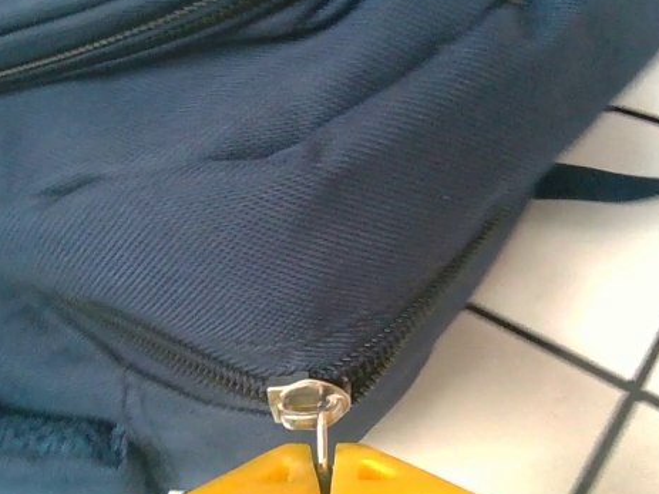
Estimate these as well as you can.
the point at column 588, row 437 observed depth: 163 mm
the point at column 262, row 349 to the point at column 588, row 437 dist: 116 mm
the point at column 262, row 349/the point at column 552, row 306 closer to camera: The point at column 262, row 349
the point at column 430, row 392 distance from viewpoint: 181 mm
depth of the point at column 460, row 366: 183 mm
